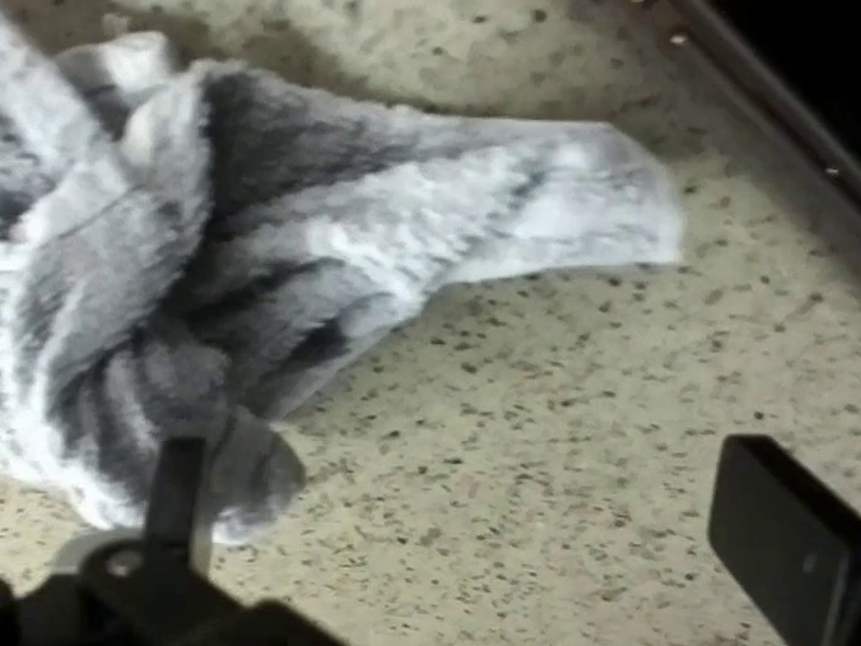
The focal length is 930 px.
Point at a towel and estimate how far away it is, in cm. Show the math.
Location: (29, 260)
Endpoints: (46, 487), (166, 38)
Apparent size = sqrt((166 - 46)**2 + (487 - 38)**2) = 465 px
Real size ~ 9.9 cm
Distance = focal length * real size / apparent size = 930 * 9.9 / 465 = 19.8 cm
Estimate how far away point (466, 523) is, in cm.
30.3
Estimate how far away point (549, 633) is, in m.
0.337
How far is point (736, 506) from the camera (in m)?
0.153
